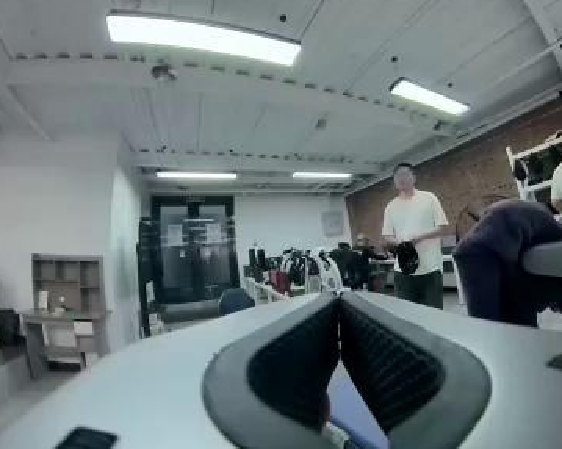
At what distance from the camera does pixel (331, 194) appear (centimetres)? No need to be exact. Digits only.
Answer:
650
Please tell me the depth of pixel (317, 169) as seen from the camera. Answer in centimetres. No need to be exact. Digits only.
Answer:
427
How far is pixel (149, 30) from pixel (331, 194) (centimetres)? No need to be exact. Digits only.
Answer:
590
